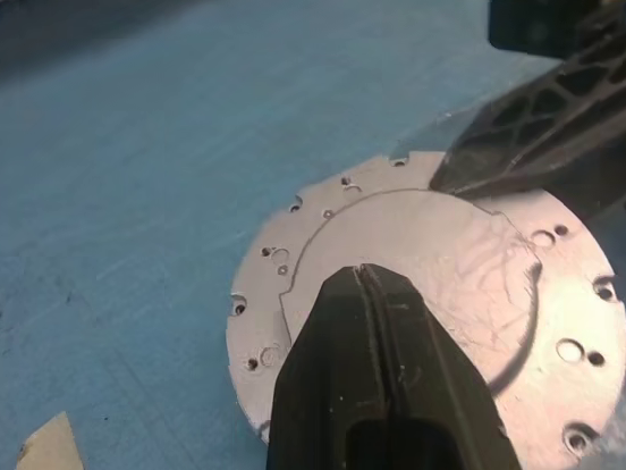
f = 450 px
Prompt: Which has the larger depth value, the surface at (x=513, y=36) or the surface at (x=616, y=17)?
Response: The surface at (x=513, y=36) is more distant.

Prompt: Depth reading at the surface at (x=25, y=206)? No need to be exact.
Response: The depth is 24cm.

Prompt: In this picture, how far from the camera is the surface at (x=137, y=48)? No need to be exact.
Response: Somewhere near 36cm.

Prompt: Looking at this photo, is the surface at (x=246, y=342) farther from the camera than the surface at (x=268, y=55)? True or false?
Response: false

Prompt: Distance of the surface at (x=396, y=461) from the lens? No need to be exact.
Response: 6cm from the camera.

